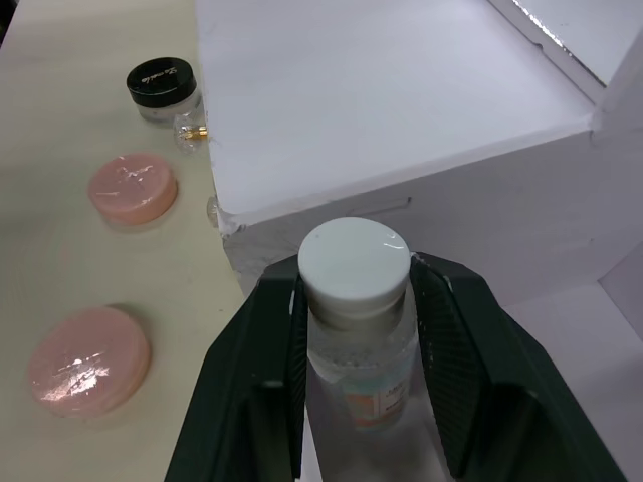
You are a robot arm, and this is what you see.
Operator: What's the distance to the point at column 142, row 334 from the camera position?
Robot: 8.3in
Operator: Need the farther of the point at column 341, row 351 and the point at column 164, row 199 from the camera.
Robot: the point at column 164, row 199
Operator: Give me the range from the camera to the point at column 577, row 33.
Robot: 5.1in
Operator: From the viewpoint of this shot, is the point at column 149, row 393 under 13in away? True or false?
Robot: true
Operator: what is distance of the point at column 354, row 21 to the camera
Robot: 6.6in
